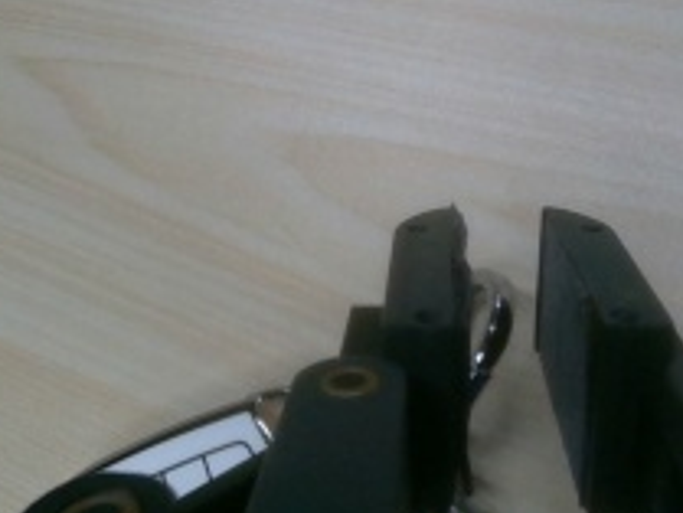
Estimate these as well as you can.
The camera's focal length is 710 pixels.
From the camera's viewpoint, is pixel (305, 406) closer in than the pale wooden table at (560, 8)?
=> yes
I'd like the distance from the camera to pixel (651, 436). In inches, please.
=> 2.8 inches
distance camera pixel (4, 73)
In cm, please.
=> 19.9 centimetres
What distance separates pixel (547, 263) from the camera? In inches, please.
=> 3.9 inches
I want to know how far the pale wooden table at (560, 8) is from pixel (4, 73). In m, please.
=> 0.147 metres
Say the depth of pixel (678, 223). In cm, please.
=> 12.1 centimetres
